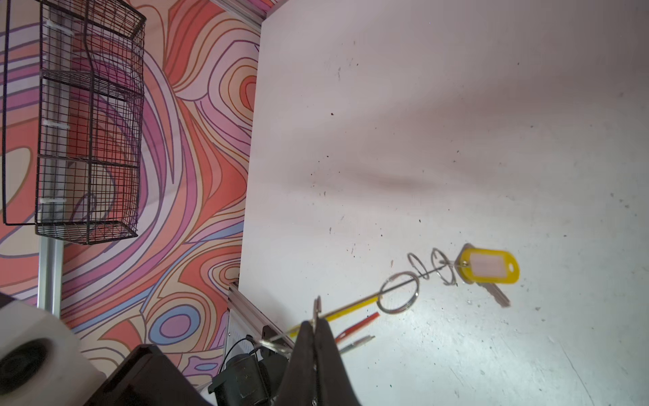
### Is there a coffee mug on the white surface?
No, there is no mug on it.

### I need to know if the spot at pixel [405, 310] is closer than 20 cm to the camera. (Y/N)
N

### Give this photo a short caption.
A gripper above a tagged key and rings on a white tabletop.

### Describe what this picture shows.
A dark gripper reaches over a scuffed white surface holding a yellow key tag, metal rings and some thin pencil-like sticks, with a swirly patterned backdrop and a black wire basket to the left.

### I need to know which is nearer the camera, the yellow-tagged key at [488, 272] or the table at [439, 140]. Tell me briefly.
Pretty sure it's the yellow-tagged key.

### So how far away from us is the spot at pixel [229, 196] in this picture? Report lengths in centimetres. Tell me briefly.
Its depth is about 66.4 cm.

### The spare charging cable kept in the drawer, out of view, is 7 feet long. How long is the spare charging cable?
7 feet

### Guess how far the spot at pixel [49, 348] is from the lens. Report lengths in centimetres. Tell me briefly.
Around 10.4 cm.

